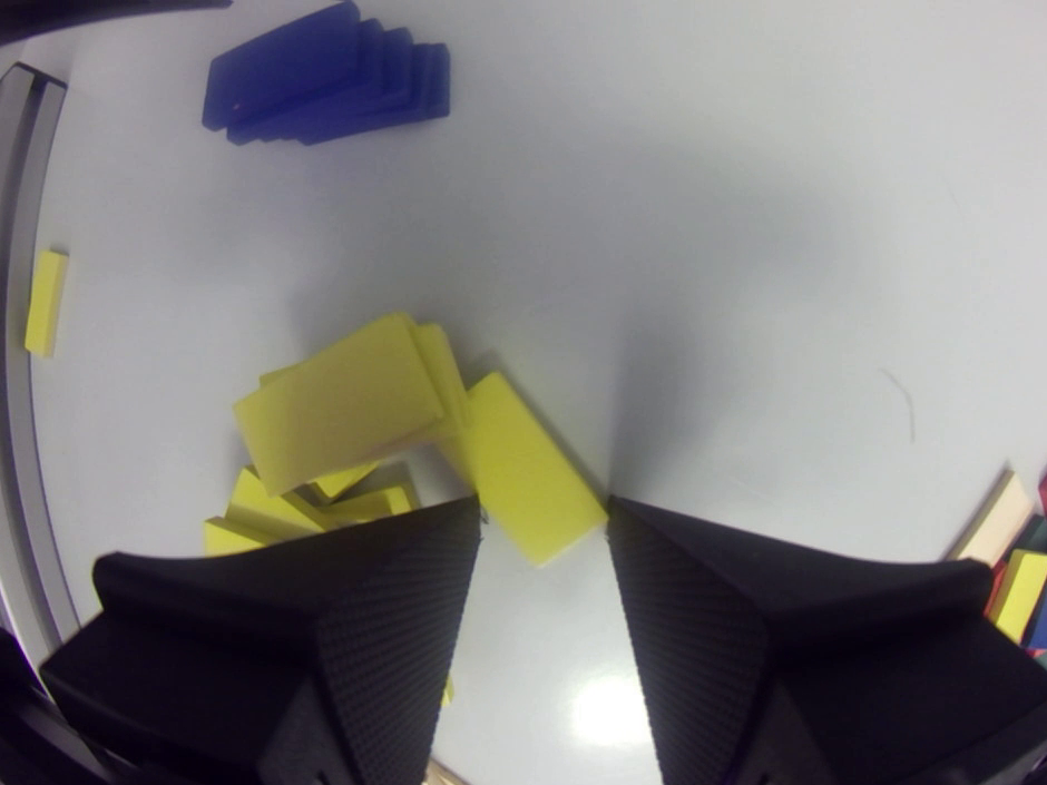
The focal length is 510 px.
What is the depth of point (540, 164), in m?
0.11
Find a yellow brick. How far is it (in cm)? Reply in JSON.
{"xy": [527, 469], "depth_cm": 11.1}
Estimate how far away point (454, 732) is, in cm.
12.0
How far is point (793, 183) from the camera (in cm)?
11.0
